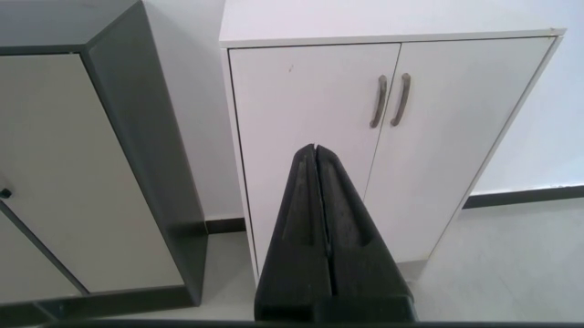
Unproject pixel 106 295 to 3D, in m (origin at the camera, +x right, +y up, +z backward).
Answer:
(-0.498, -0.342, -0.788)

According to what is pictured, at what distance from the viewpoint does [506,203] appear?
4.002 ft

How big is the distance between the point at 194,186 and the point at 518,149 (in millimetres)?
1139

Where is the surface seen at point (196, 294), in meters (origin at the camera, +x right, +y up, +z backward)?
(-0.279, -0.372, -0.867)

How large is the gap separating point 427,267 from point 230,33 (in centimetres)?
96.1

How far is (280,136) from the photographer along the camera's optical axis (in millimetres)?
527

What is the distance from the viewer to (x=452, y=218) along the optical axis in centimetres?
75.7

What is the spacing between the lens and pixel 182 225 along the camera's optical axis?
2.590 ft

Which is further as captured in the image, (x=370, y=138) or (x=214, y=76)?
(x=214, y=76)

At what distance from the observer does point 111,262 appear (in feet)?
2.291

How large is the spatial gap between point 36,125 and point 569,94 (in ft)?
4.466

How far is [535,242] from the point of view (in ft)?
3.596

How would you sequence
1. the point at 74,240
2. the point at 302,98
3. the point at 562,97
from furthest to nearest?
the point at 562,97 → the point at 74,240 → the point at 302,98

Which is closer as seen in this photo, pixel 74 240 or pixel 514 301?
pixel 74 240

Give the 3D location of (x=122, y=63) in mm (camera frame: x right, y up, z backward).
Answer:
(-287, 179, -500)

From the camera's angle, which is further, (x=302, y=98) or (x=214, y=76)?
(x=214, y=76)

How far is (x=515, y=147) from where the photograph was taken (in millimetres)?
1049

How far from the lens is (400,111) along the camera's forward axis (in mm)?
525

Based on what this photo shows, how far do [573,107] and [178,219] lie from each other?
126.6 centimetres

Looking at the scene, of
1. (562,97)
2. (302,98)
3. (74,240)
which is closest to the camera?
(302,98)

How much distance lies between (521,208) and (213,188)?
121.7cm

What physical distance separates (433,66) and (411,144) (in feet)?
0.523

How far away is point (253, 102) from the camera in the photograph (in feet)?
1.566
